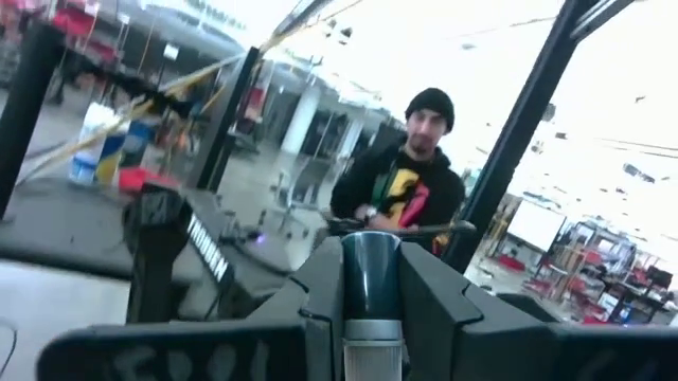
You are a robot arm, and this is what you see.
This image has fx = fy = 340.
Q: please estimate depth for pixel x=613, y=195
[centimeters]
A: Its depth is about 432.0 cm.
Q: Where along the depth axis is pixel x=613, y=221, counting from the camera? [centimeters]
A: Roughly 432.1 cm from the viewpoint.
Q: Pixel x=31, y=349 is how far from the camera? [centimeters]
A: 59.1 cm or so.
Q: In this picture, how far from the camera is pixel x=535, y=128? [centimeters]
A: I'd estimate 47.7 cm.
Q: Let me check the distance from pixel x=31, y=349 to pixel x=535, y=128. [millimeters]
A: I'd say 894 mm.
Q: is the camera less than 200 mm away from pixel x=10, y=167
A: no
